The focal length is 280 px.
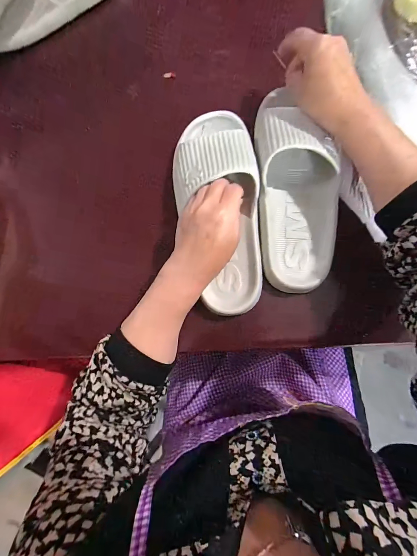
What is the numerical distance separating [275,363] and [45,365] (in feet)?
1.411

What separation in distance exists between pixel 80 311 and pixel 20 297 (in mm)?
102

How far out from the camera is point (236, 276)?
1.193ft

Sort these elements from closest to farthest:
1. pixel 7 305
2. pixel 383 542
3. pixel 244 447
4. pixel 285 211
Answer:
1. pixel 383 542
2. pixel 244 447
3. pixel 285 211
4. pixel 7 305

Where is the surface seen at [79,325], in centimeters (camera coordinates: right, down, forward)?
(-23.6, 8.6, 51.2)

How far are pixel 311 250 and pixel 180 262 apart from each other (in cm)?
17.0

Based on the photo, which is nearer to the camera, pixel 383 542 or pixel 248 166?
pixel 383 542

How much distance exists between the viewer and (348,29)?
38.6cm

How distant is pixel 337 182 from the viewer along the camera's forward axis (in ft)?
1.140

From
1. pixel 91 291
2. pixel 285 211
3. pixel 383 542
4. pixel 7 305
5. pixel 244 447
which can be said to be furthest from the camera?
pixel 91 291

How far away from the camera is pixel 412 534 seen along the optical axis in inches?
6.49

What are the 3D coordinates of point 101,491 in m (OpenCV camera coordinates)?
(-0.092, 0.184, 0.240)

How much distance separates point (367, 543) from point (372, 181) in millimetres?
301

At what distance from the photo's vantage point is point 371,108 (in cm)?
28.8

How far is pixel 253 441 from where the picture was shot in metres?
0.274

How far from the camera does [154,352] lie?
0.326m

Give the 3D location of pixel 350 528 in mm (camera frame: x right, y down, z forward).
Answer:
(80, 141, 157)

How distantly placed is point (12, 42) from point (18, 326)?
43.0 centimetres

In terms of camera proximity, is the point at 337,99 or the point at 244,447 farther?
the point at 337,99

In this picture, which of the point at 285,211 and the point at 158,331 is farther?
the point at 285,211

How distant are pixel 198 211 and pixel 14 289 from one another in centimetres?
32.2

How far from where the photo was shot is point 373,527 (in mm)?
155

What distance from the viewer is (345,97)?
29.4cm
